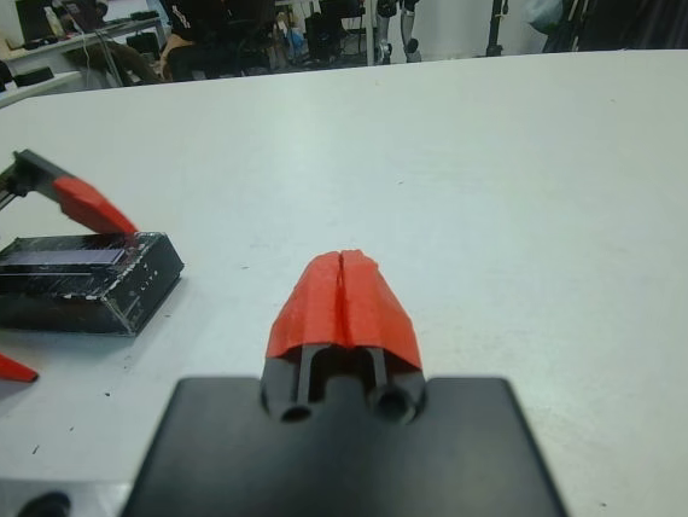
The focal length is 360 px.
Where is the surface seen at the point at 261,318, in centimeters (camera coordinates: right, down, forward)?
(-4.1, 3.0, 17.5)

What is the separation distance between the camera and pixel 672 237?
191 mm

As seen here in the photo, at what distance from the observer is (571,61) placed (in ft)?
1.707

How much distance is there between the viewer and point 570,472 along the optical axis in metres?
0.105

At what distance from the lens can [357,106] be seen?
0.445m

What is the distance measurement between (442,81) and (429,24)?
272.6cm

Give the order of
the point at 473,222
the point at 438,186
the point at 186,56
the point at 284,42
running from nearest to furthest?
the point at 473,222
the point at 438,186
the point at 186,56
the point at 284,42

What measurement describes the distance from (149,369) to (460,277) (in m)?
0.155

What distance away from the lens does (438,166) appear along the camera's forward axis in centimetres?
29.3

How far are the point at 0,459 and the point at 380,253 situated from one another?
19.1 cm

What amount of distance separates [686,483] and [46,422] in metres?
0.227

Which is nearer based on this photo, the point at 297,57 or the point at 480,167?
the point at 480,167

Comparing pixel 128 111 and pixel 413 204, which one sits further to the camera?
pixel 128 111

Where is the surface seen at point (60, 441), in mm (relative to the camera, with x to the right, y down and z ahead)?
(-111, 71, 131)

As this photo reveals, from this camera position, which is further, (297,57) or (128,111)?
(297,57)

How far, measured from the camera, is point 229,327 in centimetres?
17.2

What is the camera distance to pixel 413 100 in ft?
1.457

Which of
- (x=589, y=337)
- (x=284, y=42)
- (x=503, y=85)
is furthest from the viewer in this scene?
(x=284, y=42)

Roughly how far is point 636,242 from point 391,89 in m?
0.376

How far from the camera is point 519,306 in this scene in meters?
0.163

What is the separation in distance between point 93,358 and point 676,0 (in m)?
2.283

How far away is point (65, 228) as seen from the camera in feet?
0.917

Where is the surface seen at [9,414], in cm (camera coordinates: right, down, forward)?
(-14.3, 6.6, 14.3)
